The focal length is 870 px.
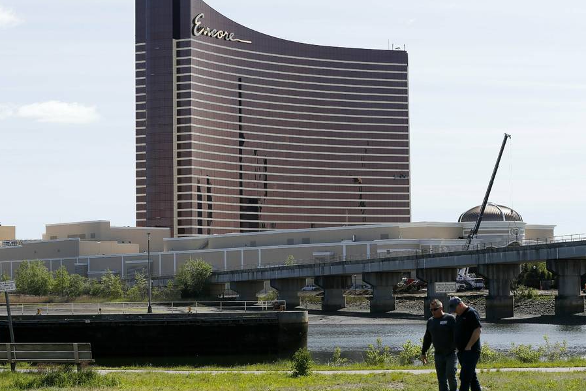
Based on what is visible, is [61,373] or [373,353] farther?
[373,353]

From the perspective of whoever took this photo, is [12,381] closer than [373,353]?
Yes

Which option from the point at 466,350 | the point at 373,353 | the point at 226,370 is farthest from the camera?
the point at 373,353

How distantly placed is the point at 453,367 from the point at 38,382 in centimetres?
1163

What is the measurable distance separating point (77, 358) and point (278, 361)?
13.4 meters

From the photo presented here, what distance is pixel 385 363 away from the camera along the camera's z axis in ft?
111

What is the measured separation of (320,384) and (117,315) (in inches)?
1355

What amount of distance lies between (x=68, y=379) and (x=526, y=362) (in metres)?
15.8

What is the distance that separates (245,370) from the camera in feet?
94.2

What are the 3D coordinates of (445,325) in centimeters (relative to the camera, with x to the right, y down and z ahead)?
(320, 273, 1826)

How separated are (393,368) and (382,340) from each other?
35.6m

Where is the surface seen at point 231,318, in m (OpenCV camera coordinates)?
(-3.82, 7.72, 54.07)

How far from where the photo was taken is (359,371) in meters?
27.0

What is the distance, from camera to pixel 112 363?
4880 centimetres

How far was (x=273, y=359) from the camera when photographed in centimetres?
4727

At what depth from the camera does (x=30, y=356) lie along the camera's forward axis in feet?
87.4

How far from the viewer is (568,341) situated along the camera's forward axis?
58.4m

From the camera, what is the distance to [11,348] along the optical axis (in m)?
27.1

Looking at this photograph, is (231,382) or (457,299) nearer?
(457,299)

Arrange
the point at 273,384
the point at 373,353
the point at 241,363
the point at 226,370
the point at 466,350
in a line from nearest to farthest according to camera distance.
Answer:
1. the point at 466,350
2. the point at 273,384
3. the point at 226,370
4. the point at 373,353
5. the point at 241,363

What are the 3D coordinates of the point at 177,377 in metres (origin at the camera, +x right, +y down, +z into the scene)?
(-3.38, 5.34, 25.29)

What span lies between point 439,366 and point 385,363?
50.3 ft

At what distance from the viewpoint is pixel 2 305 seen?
7641 centimetres
